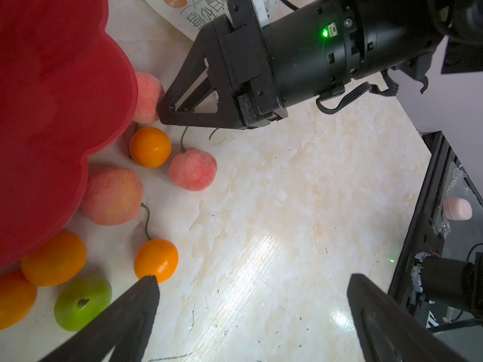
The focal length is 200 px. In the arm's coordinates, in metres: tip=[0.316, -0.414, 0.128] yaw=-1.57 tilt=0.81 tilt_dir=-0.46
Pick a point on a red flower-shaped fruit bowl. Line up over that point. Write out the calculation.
Red flower-shaped fruit bowl: pixel (60, 94)
Going straight down, the gripper lands at: (198, 256)
Error right in the image: about -0.120 m
Error up in the image: about 0.122 m
Image right, in the arm's axes = (cos(yaw), sin(yaw)) = (cos(-1.57), sin(-1.57)) = (0.001, -1.000)
Image up, in the arm's axes = (-sin(yaw), cos(yaw)) = (1.000, 0.001)
Move = error right * image right + error up * image up = -0.120 * (0.001, -1.000) + 0.122 * (1.000, 0.001) = (0.122, 0.120) m
Goal = tip + move = (0.316, -0.414) + (0.122, 0.120) = (0.438, -0.294) m
Distance to move = sqrt(0.122^2 + 0.120^2) = 0.171 m
Lined up before the move (within 0.02 m)? 0.171 >= 0.02, so no
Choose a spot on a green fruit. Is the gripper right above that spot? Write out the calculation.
Green fruit: pixel (86, 297)
Going straight down, the gripper lands at: (198, 256)
Error right in the image: about -0.078 m
Error up in the image: about -0.015 m
Image right, in the arm's axes = (cos(yaw), sin(yaw)) = (cos(-1.57), sin(-1.57)) = (0.001, -1.000)
Image up, in the arm's axes = (-sin(yaw), cos(yaw)) = (1.000, 0.001)
Move = error right * image right + error up * image up = -0.078 * (0.001, -1.000) + (-0.015) * (1.000, 0.001) = (-0.015, 0.078) m
Goal = tip + move = (0.316, -0.414) + (-0.015, 0.078) = (0.301, -0.336) m
Distance to move = sqrt((-0.015)^2 + 0.078^2) = 0.079 m
Lined up (within 0.02 m)? 0.079 >= 0.02, so no
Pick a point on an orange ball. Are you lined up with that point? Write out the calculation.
Orange ball: pixel (56, 261)
Going straight down, the gripper lands at: (198, 256)
Error right in the image: about -0.097 m
Error up in the image: about 0.006 m (measured parallel to the ground, though from here the point appears below the landing spot)
Image right, in the arm's axes = (cos(yaw), sin(yaw)) = (cos(-1.57), sin(-1.57)) = (0.001, -1.000)
Image up, in the arm's axes = (-sin(yaw), cos(yaw)) = (1.000, 0.001)
Move = error right * image right + error up * image up = -0.097 * (0.001, -1.000) + 0.006 * (1.000, 0.001) = (0.006, 0.097) m
Goal = tip + move = (0.316, -0.414) + (0.006, 0.097) = (0.322, -0.317) m
Distance to move = sqrt(0.006^2 + 0.097^2) = 0.097 m
Lined up (within 0.02 m)? 0.097 >= 0.02, so no
